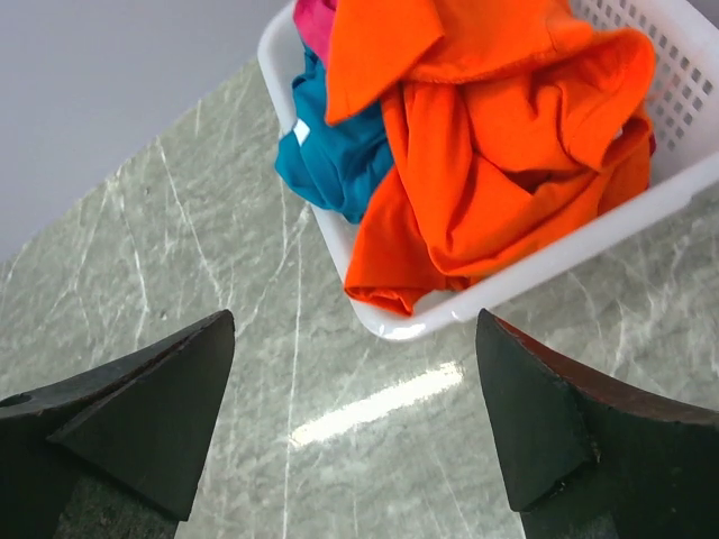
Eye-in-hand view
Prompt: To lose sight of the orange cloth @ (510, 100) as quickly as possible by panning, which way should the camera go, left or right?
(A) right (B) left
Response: (B)

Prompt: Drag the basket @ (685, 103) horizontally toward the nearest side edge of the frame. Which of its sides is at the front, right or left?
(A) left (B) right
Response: (B)

